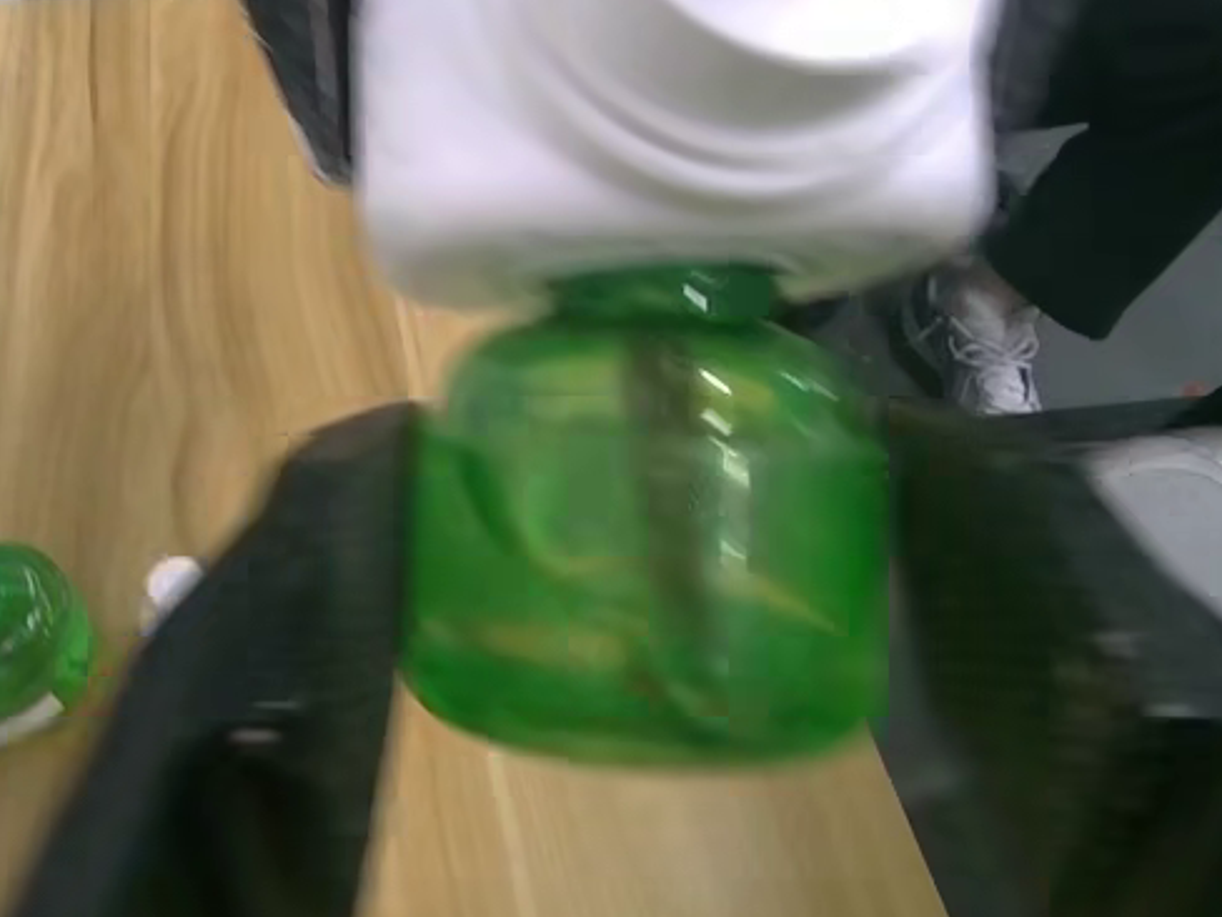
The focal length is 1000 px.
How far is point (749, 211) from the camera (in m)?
0.073
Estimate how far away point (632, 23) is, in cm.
6.3
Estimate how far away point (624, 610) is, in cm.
7.7
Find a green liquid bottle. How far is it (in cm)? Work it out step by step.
Pixel: (654, 499)
Endpoints: (643, 762), (651, 268)
Span in pixels = sqrt((651 - 643)**2 + (762 - 268)**2) = 494 px
Actual span ~ 3.9 cm
Distance from the camera = focal length * actual span / span in pixels = 1000 * 3.9 / 494 = 7.9 cm
